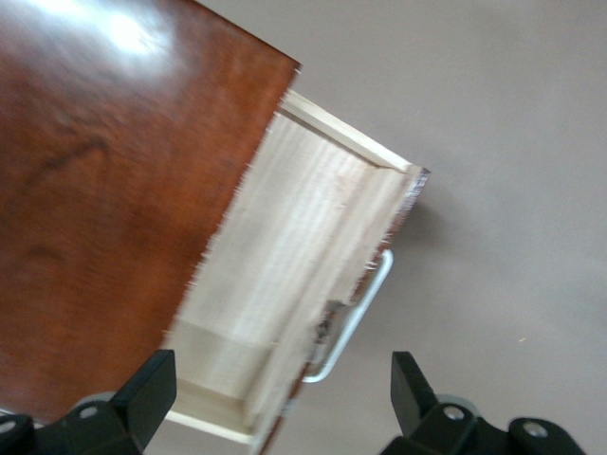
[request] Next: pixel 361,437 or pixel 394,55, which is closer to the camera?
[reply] pixel 394,55
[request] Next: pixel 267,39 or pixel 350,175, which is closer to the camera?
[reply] pixel 350,175
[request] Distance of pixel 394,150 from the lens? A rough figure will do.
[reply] 502 millimetres
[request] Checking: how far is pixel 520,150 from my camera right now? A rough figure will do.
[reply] 527 millimetres
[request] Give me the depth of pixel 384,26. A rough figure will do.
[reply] 467 millimetres
